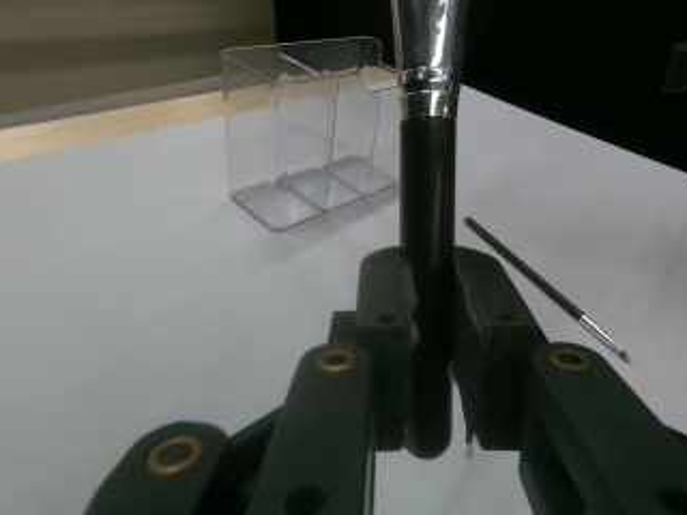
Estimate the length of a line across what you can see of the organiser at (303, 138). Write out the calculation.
Physical size ~ 11.6 cm
Edge pixels: (304, 41), (319, 212)
Size in the image = sqrt((319 - 304)**2 + (212 - 41)**2) = 172 px
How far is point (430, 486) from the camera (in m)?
0.192
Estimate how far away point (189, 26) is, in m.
1.460
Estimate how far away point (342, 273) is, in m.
0.287
